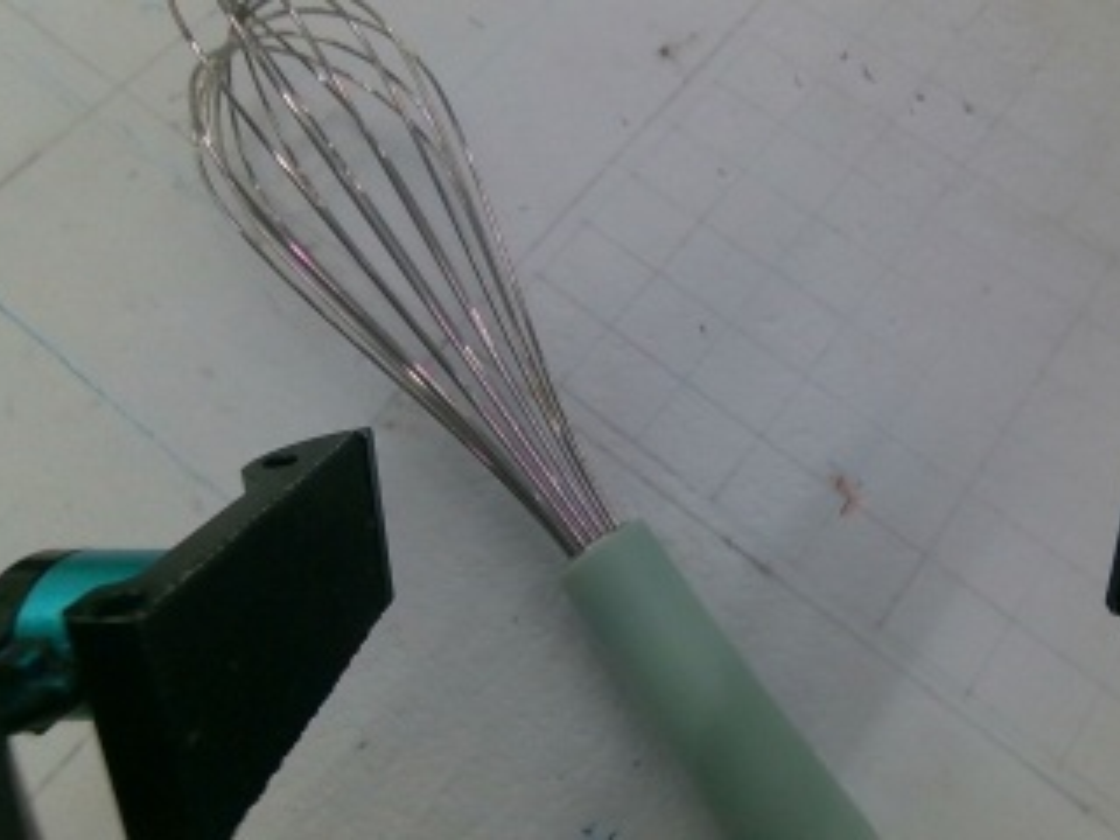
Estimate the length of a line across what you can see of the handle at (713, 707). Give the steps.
Actual span ≈ 2.1 cm
Edges: (667, 742), (754, 677)
Apparent span = √((754 - 667)² + (742 - 677)²) = 109 px
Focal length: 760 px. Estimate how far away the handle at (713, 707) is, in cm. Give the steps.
Depth = focal length · actual span / apparent span = 760 · 2.1 / 109 = 14.6 cm
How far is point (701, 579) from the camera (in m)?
0.177
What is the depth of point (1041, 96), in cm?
22.0
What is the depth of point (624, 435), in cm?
18.7
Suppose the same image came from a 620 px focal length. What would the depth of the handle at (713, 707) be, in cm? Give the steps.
Depth = focal length · actual span / apparent span = 620 · 2.1 / 109 = 11.9 cm
